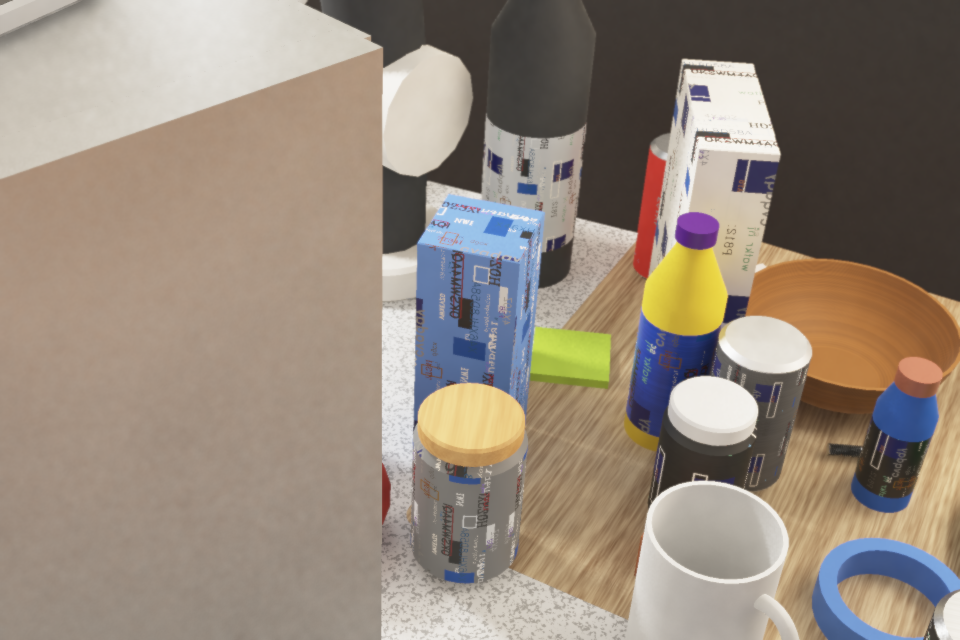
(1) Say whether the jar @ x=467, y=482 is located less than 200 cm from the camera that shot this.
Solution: Yes
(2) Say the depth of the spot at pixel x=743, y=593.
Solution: Depth: 69.9 cm.
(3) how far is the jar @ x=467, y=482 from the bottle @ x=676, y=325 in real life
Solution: Estimated: 21.0 cm.
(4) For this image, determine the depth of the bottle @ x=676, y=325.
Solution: Somewhere near 88.0 cm.
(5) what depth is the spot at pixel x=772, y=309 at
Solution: 106.9 cm from the camera.
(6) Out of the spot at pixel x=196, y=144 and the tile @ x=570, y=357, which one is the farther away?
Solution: Farther: the tile @ x=570, y=357
